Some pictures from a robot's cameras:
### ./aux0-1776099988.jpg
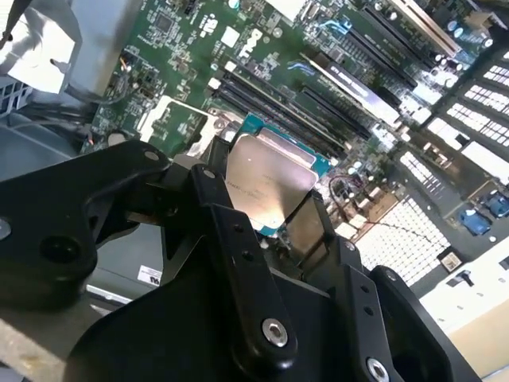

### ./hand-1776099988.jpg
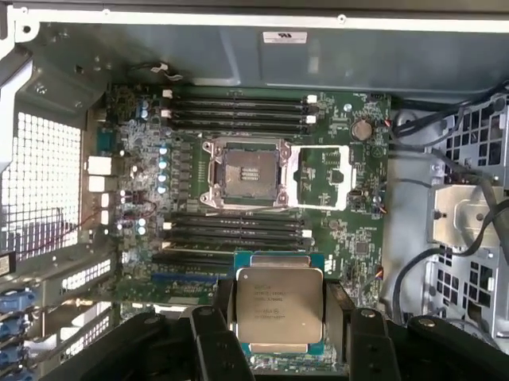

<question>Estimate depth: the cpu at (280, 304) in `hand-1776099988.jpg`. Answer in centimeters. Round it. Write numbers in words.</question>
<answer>Fifteen centimetres</answer>
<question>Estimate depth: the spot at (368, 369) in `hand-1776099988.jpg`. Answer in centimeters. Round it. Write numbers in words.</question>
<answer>Eight centimetres</answer>
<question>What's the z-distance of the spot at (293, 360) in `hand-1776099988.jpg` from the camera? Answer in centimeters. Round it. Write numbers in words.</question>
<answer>Thirty-four centimetres</answer>
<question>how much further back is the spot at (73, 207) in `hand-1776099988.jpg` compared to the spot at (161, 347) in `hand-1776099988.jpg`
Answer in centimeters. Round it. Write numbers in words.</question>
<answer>Twenty centimetres</answer>
